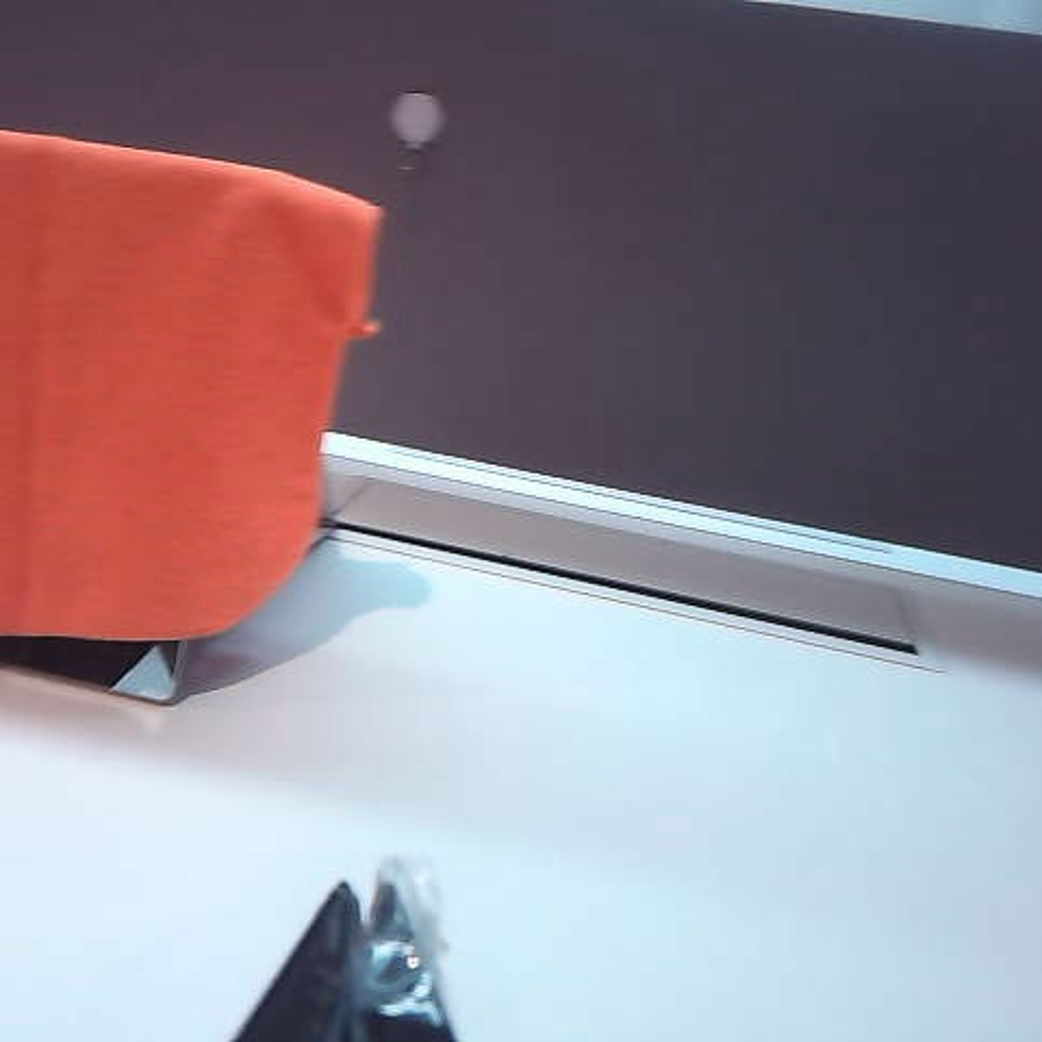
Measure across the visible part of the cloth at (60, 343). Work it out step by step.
Physical size ≈ 21.6 cm
Edge pixels: (43, 635), (72, 141)
Size in pixels = sqrt((72 - 43)^2 + (635 - 141)^2) = 495 px
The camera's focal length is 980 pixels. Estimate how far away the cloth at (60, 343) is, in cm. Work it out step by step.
Depth = focal length * physical size / size in pixels = 980 * 21.6 / 495 = 42.8 cm
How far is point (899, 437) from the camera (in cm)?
65.9
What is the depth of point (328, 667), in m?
0.485
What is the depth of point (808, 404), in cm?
66.5
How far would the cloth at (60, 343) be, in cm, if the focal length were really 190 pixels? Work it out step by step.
Depth = focal length * physical size / size in pixels = 190 * 21.6 / 495 = 8.3 cm
